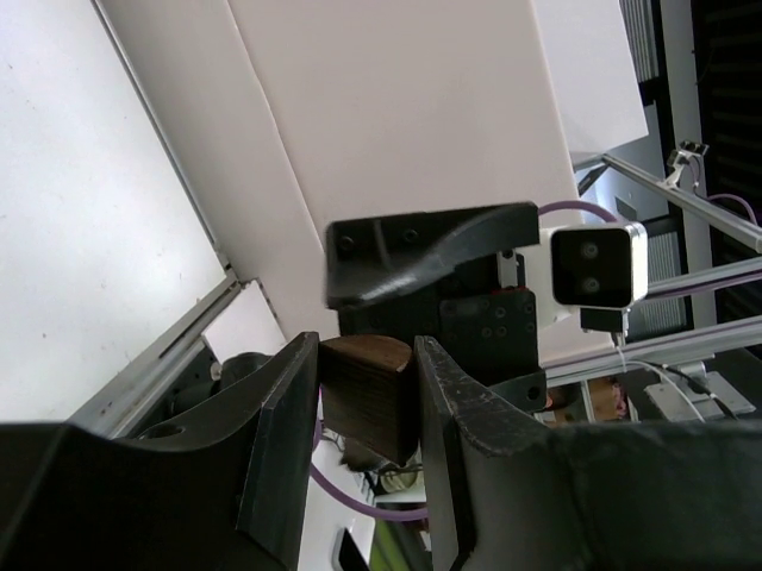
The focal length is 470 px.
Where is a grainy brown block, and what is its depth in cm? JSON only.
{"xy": [369, 380], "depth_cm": 13.3}
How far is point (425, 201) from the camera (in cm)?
71.0
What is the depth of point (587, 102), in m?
1.83
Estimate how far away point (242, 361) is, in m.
0.50
